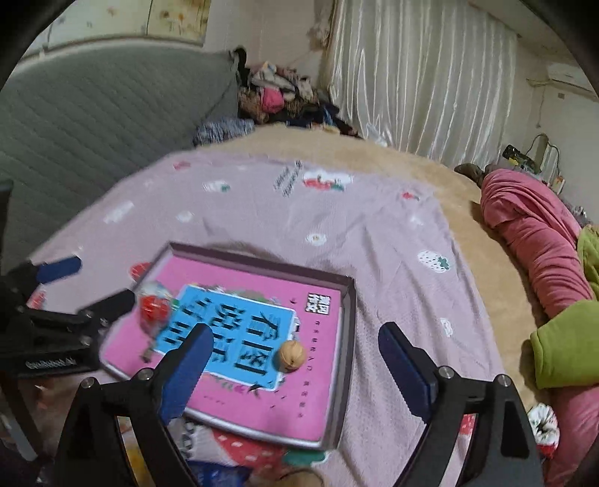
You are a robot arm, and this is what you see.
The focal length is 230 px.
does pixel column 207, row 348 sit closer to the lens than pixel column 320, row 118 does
yes
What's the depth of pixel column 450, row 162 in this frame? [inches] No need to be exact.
Looks like 79 inches.
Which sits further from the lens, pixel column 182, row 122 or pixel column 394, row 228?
Pixel column 182, row 122, I'd say.
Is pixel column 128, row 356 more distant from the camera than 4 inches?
yes
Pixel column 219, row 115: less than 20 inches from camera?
no
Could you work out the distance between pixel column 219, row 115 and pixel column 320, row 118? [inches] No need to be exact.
Roughly 32 inches in a straight line.
